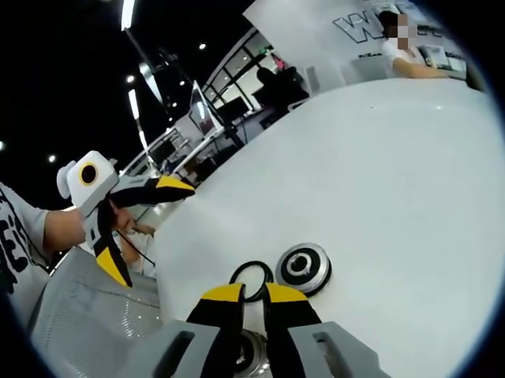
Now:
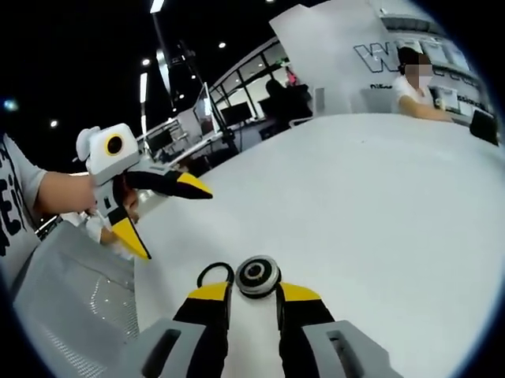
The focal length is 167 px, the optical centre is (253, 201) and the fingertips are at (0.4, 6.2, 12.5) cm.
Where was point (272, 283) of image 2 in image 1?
[324, 275]
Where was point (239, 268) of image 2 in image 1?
[278, 263]
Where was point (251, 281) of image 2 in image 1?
[296, 277]
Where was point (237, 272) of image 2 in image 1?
[277, 269]
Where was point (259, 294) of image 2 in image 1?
[310, 291]
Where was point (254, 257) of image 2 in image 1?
[293, 248]
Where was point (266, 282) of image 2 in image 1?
[316, 276]
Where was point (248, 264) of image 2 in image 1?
[289, 258]
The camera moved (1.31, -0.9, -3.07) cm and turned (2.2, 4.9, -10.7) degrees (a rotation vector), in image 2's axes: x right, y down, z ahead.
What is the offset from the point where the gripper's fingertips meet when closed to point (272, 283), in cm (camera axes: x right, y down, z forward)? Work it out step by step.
Match in image 1: (324, 275)
Lens distortion: too large to triangulate
Estimated depth ≈ 13.2 cm
Right of the camera ≈ 1.6 cm
Down from the camera ≈ 7.1 cm
From the fingertips = (right, down, depth) - fingertips = (1.6, 7.1, 13.2) - (0.4, 6.2, 12.5) = (1.2, 0.9, 0.7) cm
Between the fingers? maybe
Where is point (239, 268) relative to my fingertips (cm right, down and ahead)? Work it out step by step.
Match in image 1: (278, 263)
Lens distortion: too large to triangulate
Estimated depth ≈ 15.7 cm
Right of the camera ≈ -1.4 cm
Down from the camera ≈ 6.7 cm
From the fingertips = (right, down, depth) - fingertips = (-1.4, 6.7, 15.7) - (0.4, 6.2, 12.5) = (-1.8, 0.5, 3.2) cm
Between the fingers? no
